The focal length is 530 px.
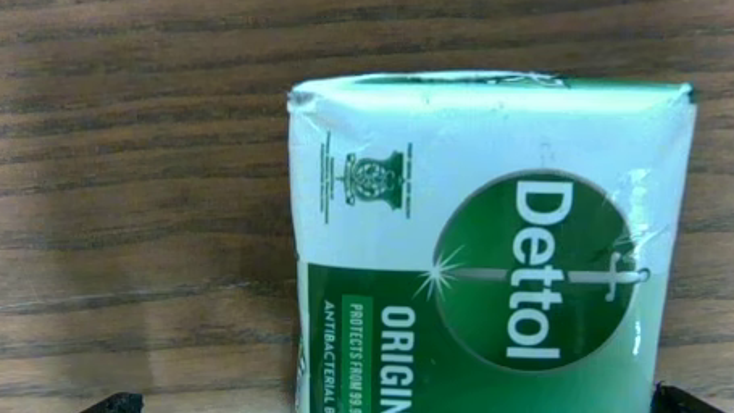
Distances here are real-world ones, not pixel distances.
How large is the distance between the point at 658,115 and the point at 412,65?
42 millimetres

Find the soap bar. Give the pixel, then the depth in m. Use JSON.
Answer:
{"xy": [492, 265], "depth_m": 0.068}

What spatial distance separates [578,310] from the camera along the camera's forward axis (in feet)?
0.222

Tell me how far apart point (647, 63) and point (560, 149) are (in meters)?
0.040

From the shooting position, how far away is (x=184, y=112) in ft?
0.316

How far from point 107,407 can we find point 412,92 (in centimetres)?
7.0

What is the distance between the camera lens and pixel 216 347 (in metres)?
0.102

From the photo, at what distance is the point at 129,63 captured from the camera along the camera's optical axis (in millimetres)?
96

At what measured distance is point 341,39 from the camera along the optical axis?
3.68 inches

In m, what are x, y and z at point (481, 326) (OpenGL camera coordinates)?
(0.015, -0.016, -0.069)

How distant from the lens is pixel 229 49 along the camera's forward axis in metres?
0.095

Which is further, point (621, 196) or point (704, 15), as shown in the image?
point (704, 15)

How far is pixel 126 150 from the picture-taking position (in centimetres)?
9.8

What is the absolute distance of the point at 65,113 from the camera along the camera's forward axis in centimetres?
9.7

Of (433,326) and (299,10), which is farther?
(299,10)

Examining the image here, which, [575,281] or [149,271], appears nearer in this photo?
[575,281]

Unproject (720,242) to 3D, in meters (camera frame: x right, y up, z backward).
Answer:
(0.066, -0.007, -0.095)

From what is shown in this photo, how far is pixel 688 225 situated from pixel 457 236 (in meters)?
0.055
